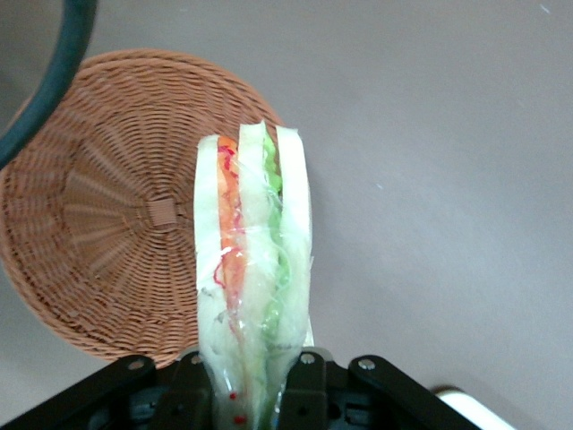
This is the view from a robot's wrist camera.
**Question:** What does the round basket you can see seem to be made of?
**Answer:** It seems to be made of woven wicker.

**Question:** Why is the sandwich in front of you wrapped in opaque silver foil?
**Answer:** The sandwich isn't in silver foil; its wrapping is clear, so the filling shows through.

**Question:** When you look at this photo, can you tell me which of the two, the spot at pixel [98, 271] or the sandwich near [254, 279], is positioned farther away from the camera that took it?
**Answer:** the spot at pixel [98, 271]

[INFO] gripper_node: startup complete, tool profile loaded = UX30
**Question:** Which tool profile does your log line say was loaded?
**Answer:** The log line says tool profile UX30 was loaded.

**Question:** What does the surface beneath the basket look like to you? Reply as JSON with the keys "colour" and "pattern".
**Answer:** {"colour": "grey", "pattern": "plain"}

